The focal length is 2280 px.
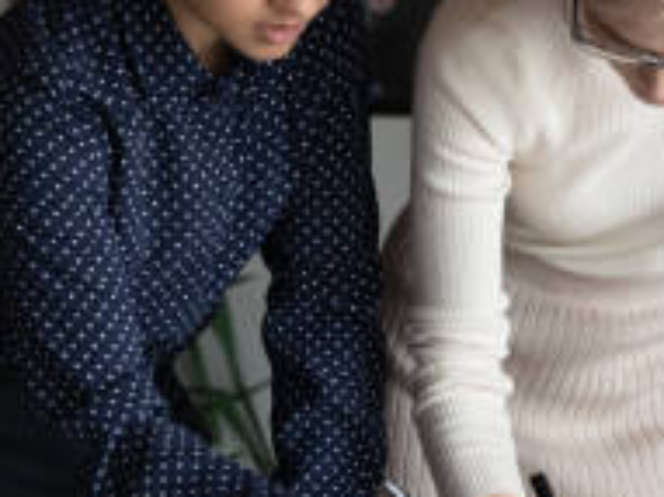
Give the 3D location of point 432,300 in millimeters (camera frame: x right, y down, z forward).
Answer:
(84, 44, 1910)

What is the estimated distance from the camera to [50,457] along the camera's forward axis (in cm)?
209

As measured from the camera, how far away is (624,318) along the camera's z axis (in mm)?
2168

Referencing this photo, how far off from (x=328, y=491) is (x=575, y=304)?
15.0 inches

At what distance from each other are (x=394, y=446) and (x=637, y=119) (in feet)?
1.37

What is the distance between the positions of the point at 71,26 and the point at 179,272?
0.25 meters

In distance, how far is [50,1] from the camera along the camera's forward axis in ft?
5.91

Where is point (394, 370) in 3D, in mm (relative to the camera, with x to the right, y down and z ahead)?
(57, 110, 2068)

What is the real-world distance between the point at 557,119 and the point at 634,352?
13.4 inches

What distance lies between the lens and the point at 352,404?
1933 mm

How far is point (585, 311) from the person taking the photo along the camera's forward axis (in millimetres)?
2160

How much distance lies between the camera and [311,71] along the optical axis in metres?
1.92

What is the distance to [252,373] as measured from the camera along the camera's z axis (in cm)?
405

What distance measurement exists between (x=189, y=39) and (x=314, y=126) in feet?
0.47

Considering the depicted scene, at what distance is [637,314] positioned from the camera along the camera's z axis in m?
2.17

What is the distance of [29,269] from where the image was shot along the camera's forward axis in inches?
67.6

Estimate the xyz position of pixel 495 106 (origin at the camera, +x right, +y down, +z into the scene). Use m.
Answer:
(0.14, -0.12, 1.90)

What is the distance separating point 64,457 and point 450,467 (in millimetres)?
389
